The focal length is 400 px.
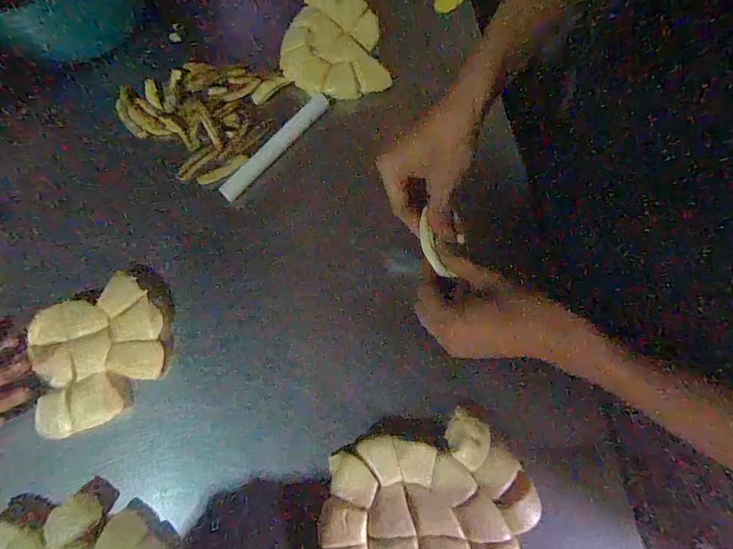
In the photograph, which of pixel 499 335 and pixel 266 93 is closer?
pixel 499 335

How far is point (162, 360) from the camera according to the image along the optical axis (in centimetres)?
44.7

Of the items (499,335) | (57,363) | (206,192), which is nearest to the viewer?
(499,335)

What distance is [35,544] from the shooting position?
385 mm

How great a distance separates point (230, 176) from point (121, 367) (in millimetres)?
259

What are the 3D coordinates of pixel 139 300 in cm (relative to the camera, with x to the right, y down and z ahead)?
(-25.8, 3.0, 45.4)

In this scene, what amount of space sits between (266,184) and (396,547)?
43.2cm

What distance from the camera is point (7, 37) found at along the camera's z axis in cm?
48.8

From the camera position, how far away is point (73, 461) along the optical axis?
423 millimetres

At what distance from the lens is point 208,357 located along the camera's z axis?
0.457m

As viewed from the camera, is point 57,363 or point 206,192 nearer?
point 57,363

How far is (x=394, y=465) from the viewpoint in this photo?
40.2 centimetres

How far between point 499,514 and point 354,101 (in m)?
0.500

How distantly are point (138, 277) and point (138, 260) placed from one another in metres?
0.022

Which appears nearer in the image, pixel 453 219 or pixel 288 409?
pixel 453 219

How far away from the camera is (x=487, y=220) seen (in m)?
0.348

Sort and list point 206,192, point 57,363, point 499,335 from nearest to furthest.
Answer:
point 499,335
point 57,363
point 206,192

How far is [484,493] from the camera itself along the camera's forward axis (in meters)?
0.391

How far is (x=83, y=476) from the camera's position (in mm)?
419

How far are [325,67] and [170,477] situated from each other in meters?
0.526

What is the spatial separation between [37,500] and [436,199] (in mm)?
499

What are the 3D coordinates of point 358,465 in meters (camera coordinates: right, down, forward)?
(-0.008, 0.195, 0.406)

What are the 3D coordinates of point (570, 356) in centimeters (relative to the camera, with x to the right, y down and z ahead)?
(16.4, 6.6, 32.1)
